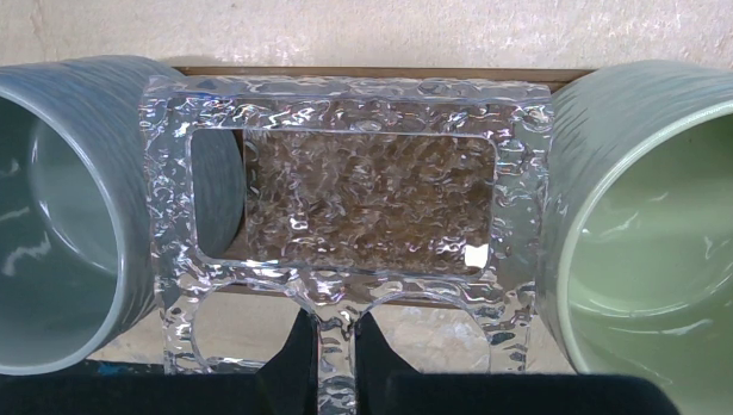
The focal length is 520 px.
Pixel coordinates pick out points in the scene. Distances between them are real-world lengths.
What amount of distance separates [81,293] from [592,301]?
0.669 ft

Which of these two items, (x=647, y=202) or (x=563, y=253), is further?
(x=647, y=202)

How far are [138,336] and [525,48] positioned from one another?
0.246 meters

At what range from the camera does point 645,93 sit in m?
0.137

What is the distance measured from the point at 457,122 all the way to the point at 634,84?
0.208ft

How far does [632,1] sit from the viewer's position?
21.1 cm

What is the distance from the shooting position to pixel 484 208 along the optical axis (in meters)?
0.126

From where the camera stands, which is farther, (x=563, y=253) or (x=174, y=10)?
(x=174, y=10)

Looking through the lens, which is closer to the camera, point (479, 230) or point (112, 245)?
point (479, 230)

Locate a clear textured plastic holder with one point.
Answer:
(358, 186)

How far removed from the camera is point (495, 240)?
128 mm

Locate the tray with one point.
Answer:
(370,74)

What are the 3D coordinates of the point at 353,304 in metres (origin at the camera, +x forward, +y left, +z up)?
(0.137, 0.004, -0.026)

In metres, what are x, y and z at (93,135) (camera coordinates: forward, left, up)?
(0.138, 0.075, 0.020)

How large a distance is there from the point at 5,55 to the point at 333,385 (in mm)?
237

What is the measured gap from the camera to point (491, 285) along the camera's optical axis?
131 millimetres

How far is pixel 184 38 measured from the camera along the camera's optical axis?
0.773 feet

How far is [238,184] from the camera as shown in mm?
137

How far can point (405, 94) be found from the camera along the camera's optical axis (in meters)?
0.124
